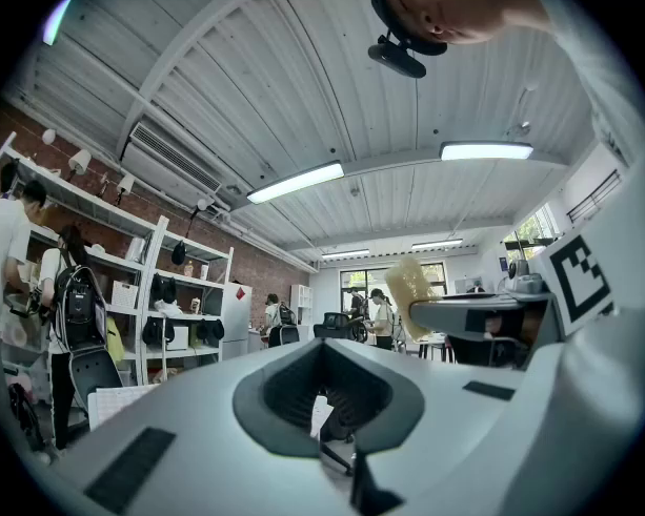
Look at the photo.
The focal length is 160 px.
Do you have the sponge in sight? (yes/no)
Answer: yes
